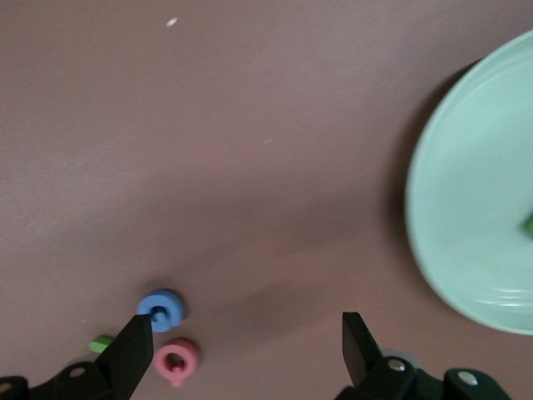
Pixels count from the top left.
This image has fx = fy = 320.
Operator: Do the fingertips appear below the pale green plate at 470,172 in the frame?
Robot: Yes.
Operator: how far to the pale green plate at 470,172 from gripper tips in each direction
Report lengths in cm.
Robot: 14.9 centimetres right, then 7.2 centimetres up, then 6.1 centimetres forward.
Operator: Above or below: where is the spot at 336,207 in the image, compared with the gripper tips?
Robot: Above.
